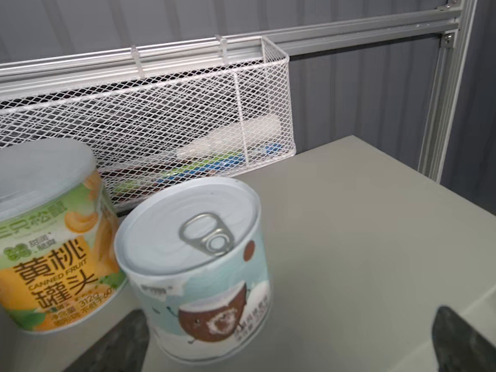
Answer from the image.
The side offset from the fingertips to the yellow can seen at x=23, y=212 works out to 12.7 cm to the left.
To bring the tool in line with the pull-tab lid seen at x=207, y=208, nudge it left.
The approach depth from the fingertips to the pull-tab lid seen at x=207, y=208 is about 7.2 cm.
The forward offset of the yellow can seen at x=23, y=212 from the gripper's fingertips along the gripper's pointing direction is 5.3 cm.
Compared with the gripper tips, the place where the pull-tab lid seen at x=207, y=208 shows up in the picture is higher.
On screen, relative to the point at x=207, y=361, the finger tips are higher.
